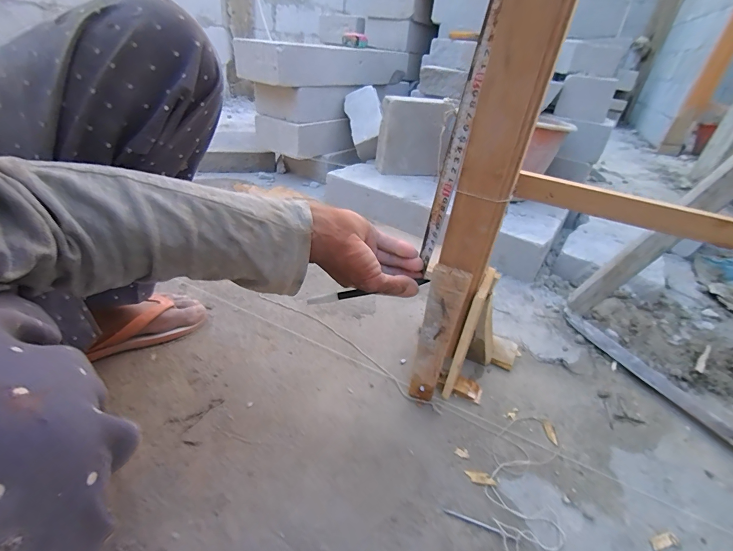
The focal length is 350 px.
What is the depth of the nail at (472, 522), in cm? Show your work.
Opposite edges: (443, 509), (501, 533)
Real size ≈ 6.7 cm
Size in the image = √((501 − 443)² + (533 − 509)²) = 63 px
Depth = focal length × real size / size in the image = 350 × 6.7 / 63 = 37.2 cm
